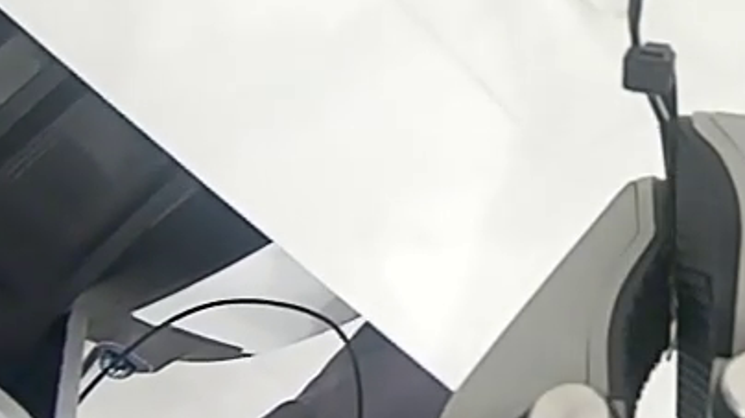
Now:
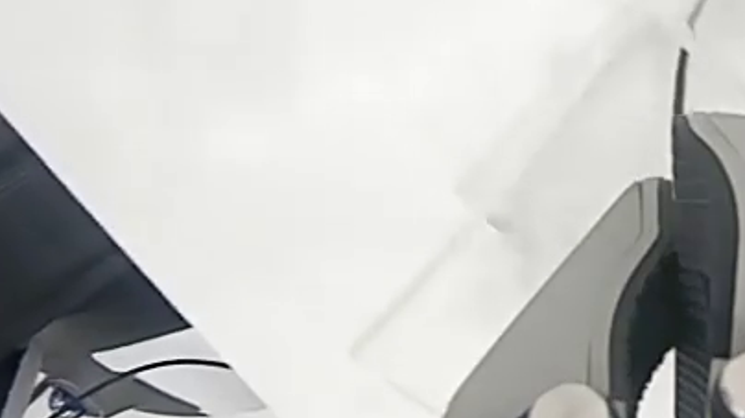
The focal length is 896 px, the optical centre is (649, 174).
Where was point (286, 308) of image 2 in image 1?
[307, 171]
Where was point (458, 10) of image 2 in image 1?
out of view
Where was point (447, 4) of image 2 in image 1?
out of view
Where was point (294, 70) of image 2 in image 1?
out of view
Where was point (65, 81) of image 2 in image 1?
out of view
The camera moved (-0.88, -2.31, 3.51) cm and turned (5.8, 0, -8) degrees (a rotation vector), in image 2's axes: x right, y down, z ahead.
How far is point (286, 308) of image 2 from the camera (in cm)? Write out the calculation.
In image 1: (307, 171)
Lens distortion: too large to triangulate
Depth by eye ≈ 22.2 cm
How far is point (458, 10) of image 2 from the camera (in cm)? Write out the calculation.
In image 1: out of view, so can't triangulate
Depth by eye ≈ 15.5 cm
